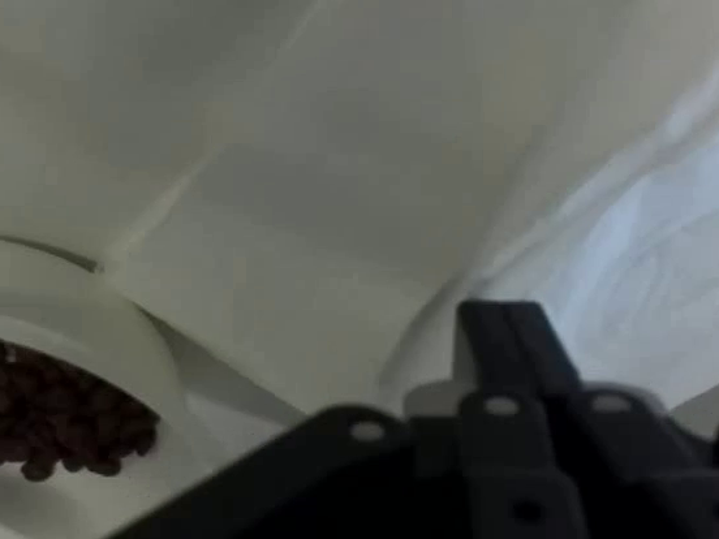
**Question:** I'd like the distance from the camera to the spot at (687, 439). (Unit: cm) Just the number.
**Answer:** 12.9

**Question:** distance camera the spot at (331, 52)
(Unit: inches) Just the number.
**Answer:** 8.5

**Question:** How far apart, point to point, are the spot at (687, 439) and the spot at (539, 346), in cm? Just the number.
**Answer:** 2.7

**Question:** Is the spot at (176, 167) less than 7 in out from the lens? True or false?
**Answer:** False

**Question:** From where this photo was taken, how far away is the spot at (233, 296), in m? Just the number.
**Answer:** 0.264

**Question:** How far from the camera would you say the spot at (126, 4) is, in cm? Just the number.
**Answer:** 20.6

